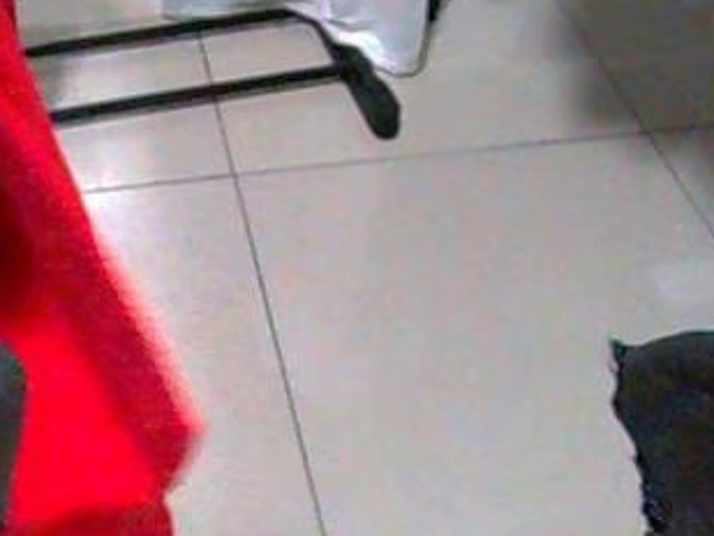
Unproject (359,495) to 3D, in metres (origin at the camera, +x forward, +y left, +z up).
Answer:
(0.824, -0.001, -0.203)

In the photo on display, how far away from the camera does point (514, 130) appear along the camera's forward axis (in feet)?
3.669

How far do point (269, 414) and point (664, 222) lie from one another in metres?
0.487

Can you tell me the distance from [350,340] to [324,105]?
334 mm

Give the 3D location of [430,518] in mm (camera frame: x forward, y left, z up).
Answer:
(816, -64, -221)

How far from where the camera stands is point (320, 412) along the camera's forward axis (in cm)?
86.9

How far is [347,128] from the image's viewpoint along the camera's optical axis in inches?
43.28

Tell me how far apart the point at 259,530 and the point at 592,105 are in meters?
0.666

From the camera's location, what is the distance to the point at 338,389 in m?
0.885

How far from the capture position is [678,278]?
0.993 metres

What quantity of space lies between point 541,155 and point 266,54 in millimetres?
357

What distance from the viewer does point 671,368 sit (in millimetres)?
93

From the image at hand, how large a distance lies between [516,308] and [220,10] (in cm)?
54.5

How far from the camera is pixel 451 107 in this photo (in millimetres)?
1137

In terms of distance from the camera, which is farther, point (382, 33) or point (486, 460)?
point (382, 33)

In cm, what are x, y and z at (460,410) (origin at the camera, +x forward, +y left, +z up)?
(88.1, -9.6, -13.4)

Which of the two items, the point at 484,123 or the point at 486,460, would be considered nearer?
the point at 486,460

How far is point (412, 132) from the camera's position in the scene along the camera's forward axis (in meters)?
1.103

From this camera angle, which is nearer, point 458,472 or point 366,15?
point 458,472

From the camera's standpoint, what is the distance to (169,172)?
3.399ft

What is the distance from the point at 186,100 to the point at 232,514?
0.517 metres
